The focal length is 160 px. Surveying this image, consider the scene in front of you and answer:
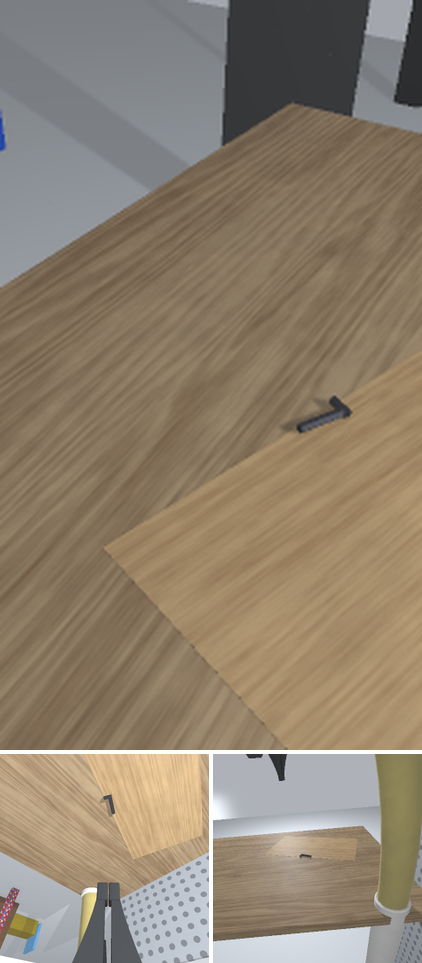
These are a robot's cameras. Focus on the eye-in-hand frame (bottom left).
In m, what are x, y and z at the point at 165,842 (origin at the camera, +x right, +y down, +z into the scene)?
(0.193, -0.051, 0.492)

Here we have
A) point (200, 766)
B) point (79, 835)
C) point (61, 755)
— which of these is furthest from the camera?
point (79, 835)

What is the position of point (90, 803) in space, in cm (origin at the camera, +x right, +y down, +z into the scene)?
(-3.6, -14.3, 40.2)

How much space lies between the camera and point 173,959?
561 millimetres

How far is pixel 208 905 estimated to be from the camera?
22.76 inches

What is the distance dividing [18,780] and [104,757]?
20.4 cm

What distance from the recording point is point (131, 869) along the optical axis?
0.57 meters

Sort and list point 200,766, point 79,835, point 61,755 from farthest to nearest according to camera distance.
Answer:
point 79,835
point 200,766
point 61,755

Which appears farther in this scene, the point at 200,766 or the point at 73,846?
the point at 73,846

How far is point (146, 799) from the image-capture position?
398 millimetres

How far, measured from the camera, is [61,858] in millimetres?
524

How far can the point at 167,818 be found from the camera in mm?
437

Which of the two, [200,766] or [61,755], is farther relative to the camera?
[200,766]

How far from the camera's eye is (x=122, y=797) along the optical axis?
1.294ft

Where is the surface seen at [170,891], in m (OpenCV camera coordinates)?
(0.304, 0.153, 0.714)

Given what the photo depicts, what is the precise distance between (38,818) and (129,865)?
1.082ft

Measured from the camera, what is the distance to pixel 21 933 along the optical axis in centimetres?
237.6

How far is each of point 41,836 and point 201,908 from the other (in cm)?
62.5

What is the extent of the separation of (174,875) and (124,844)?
392 millimetres

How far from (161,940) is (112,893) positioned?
623mm

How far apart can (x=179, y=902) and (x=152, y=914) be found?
0.435 ft

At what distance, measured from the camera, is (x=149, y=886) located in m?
0.81
